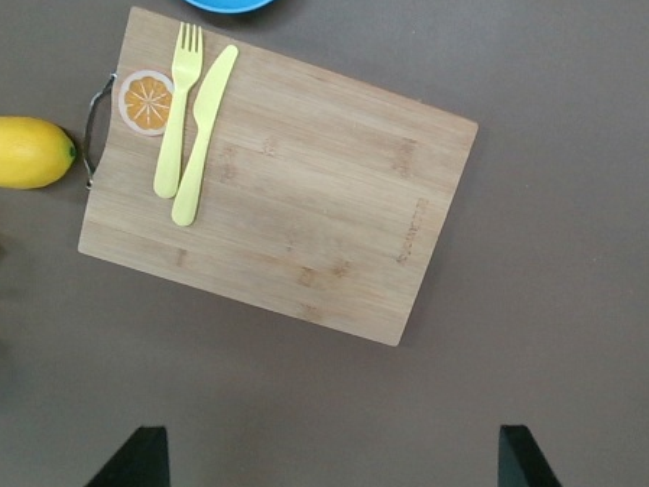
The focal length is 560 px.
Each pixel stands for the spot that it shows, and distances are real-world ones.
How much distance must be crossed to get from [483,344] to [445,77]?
0.27 metres

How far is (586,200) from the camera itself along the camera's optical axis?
1.741ft

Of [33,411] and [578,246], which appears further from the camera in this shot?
[33,411]

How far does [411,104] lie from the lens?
507mm

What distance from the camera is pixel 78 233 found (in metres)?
0.56

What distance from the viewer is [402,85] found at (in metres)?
0.51

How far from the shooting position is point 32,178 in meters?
0.50

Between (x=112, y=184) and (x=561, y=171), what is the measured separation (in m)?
0.43

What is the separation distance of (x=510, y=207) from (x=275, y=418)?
1.075 feet

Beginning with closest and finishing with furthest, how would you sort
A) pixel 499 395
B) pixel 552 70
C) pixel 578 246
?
pixel 552 70
pixel 578 246
pixel 499 395

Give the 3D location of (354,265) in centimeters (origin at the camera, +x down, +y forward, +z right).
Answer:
(2.1, 54.7, 3.1)

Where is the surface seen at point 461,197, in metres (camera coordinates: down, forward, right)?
(-0.045, 0.535, 0.134)

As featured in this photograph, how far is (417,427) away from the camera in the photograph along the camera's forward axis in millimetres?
599

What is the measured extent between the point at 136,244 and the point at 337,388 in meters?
0.25

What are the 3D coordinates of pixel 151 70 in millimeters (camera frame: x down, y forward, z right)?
(-154, 506, -153)

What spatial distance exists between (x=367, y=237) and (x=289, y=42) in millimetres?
194

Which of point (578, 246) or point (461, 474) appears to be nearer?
point (578, 246)

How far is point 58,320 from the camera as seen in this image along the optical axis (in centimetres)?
58.5

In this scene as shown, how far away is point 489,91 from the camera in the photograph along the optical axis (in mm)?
510

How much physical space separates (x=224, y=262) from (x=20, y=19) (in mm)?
282

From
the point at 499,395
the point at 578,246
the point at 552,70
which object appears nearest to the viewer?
the point at 552,70

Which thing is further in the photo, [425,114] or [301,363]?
[301,363]

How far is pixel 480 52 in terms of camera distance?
0.50 metres
